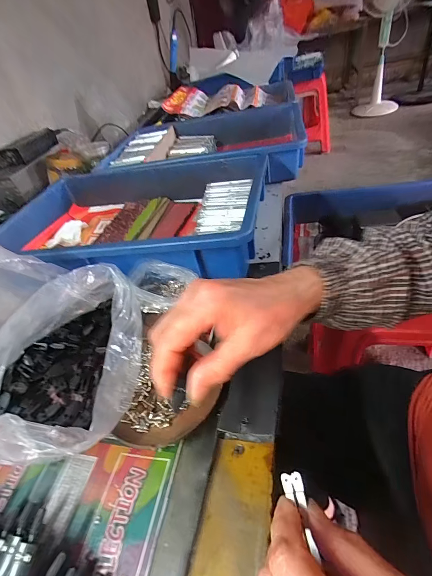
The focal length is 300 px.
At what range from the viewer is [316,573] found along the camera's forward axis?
0.433 ft

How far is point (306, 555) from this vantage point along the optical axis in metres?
0.138

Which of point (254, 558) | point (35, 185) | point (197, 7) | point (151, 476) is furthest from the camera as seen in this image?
point (197, 7)

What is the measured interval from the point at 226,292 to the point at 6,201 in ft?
2.225

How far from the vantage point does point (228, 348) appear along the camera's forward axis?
0.679 feet

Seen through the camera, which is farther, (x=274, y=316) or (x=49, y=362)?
(x=49, y=362)

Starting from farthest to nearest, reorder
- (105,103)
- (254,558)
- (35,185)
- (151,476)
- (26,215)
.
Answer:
(105,103) > (35,185) > (26,215) > (151,476) > (254,558)

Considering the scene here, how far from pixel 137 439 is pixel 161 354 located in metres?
0.110

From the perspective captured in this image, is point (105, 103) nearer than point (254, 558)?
No

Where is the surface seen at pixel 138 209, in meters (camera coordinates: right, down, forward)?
(-0.150, -0.151, 0.588)

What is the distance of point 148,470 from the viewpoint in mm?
248

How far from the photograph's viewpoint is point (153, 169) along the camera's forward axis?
23.48 inches

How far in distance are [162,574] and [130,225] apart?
0.471 meters

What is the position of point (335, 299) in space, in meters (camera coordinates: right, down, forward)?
(0.097, 0.010, 0.247)

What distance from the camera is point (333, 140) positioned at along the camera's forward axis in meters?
2.381

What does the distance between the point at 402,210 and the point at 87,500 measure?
2.413 ft

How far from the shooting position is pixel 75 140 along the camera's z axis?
0.768 meters

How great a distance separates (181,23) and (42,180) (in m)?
1.528

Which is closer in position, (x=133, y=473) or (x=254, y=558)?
(x=254, y=558)

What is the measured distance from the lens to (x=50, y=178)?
0.689 m

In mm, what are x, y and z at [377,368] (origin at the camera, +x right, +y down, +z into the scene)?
(234, 117, 439)

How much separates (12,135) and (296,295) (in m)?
0.827

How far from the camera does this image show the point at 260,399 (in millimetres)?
273
